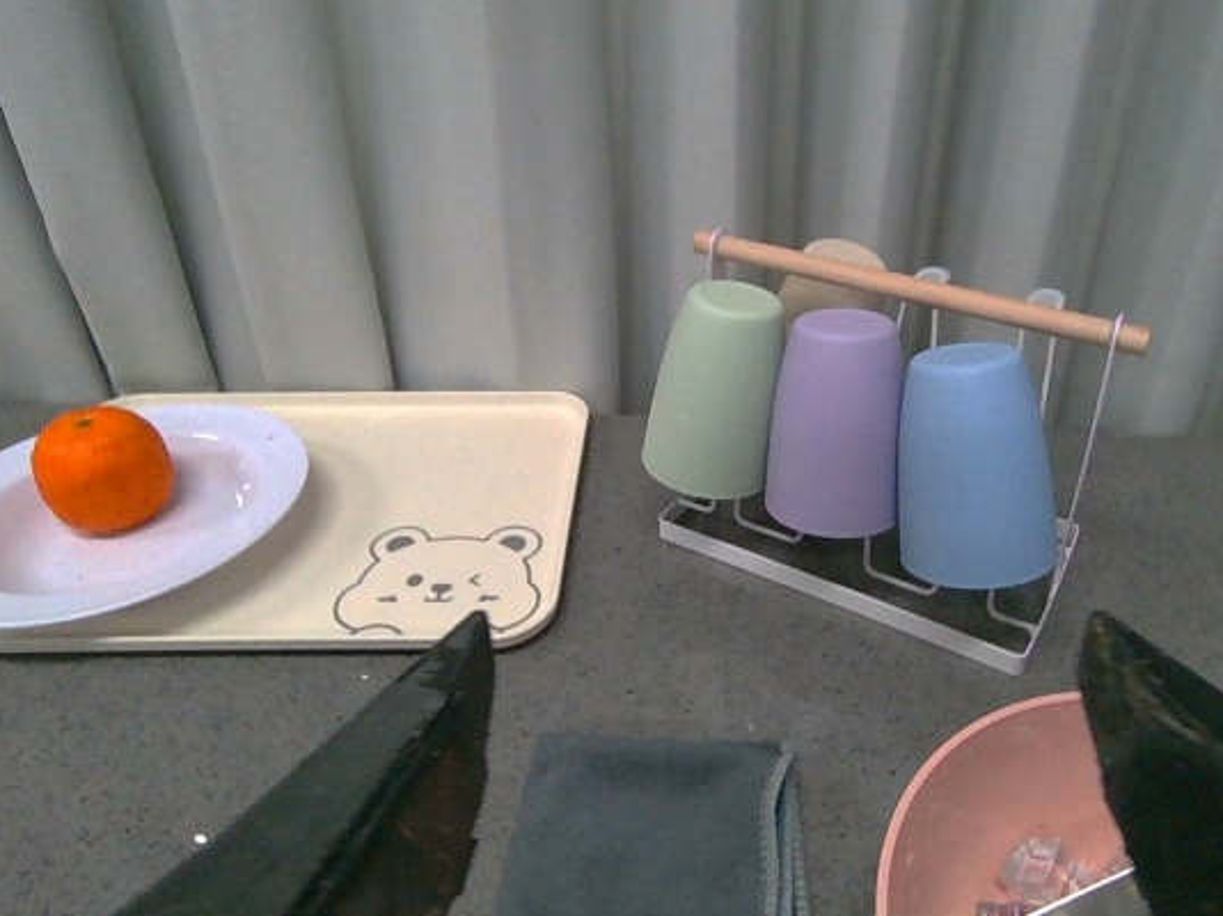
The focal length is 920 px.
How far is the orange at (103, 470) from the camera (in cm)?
56.2
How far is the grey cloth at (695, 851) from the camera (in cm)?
37.9
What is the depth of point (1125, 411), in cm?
70.7
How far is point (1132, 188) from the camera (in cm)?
64.9
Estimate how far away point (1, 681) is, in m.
0.470
